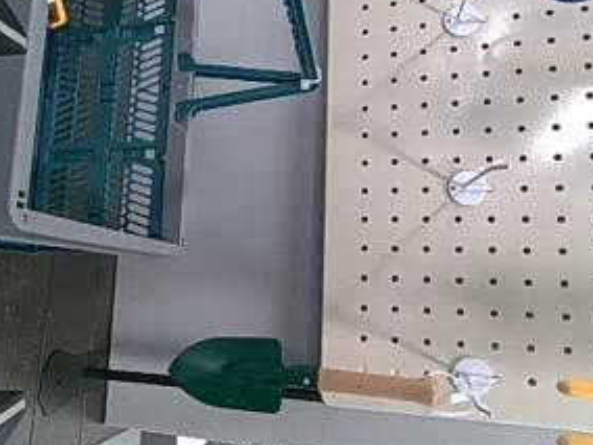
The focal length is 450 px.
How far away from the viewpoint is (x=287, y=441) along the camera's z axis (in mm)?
476

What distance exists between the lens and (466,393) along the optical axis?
421 mm

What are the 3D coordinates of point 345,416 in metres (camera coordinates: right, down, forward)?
(0.049, 0.200, 0.470)

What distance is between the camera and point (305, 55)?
13.65 inches

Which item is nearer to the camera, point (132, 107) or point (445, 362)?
point (132, 107)

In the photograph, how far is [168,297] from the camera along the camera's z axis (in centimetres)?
52.3

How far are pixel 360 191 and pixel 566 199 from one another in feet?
0.60

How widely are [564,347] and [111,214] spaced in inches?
16.32

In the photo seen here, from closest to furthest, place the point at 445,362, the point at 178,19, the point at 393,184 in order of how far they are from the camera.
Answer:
the point at 178,19, the point at 445,362, the point at 393,184

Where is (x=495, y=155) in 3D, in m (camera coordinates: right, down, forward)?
(0.188, -0.064, 0.451)

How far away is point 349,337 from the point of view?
1.457 feet

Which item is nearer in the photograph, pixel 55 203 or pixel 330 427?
pixel 55 203

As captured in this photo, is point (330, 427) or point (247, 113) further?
point (247, 113)

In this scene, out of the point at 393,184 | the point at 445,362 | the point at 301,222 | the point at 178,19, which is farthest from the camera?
the point at 301,222

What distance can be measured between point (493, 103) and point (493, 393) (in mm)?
272

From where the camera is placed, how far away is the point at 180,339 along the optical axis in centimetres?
51.3

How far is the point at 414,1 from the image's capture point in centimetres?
48.8

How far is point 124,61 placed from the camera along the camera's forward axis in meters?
0.41

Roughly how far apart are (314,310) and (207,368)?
5.73 inches

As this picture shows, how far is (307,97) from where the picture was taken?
1.728ft

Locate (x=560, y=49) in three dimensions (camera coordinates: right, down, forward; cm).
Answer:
(24.9, -16.6, 45.7)

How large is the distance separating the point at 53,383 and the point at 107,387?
0.10 m

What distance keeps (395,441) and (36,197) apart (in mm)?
422
